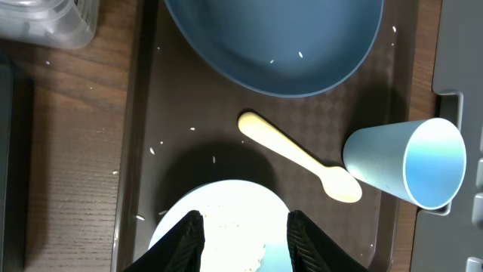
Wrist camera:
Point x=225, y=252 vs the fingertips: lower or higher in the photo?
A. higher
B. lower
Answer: B
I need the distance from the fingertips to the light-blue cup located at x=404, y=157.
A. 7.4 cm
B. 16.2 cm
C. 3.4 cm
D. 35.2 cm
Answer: B
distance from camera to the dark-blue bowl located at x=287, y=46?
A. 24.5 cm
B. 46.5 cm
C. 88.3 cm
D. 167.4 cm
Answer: A
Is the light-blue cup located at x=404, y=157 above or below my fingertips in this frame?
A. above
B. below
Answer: A
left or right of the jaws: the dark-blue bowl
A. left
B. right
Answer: B
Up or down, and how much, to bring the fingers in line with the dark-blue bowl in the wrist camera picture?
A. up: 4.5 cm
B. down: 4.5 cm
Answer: A
